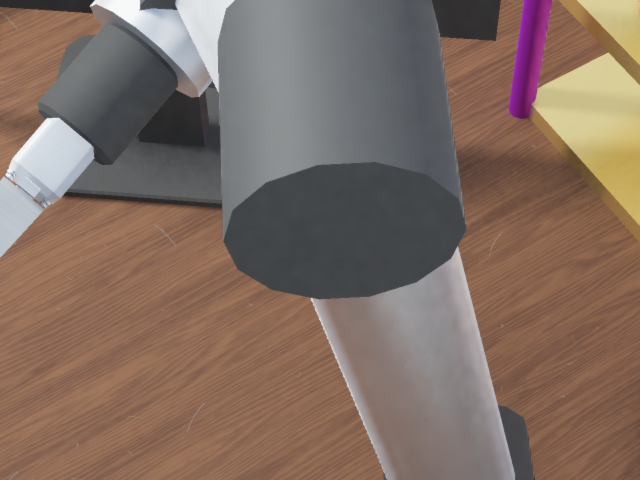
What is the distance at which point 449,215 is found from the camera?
23.82 inches

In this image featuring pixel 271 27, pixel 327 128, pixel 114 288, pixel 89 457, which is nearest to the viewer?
pixel 327 128

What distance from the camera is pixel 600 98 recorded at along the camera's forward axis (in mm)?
1265

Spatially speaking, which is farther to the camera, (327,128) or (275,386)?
(275,386)

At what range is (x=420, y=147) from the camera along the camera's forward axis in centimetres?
58.8

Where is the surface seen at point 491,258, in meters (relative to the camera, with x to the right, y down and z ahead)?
(0.136, 0.015, 1.198)

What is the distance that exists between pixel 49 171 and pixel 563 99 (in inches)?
23.88

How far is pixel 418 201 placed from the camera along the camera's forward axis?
1.954 feet

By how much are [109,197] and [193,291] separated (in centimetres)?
11.4

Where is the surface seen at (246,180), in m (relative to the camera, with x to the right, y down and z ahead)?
(-0.029, -0.023, 0.592)

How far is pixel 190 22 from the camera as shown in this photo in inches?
29.39

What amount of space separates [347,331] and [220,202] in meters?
0.519

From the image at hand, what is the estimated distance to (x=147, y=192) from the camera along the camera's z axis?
1226mm

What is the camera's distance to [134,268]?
1.197 meters

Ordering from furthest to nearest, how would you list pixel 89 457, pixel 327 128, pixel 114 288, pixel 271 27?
pixel 114 288
pixel 89 457
pixel 271 27
pixel 327 128

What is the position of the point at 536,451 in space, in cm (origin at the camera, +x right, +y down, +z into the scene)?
(15.8, 15.4, 110.4)

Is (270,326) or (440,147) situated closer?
(440,147)

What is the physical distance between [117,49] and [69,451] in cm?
41.2

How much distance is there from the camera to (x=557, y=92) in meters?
1.269

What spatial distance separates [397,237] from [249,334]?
1.830 feet

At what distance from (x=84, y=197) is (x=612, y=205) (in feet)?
1.405

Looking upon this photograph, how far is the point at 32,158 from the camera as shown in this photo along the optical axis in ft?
2.520
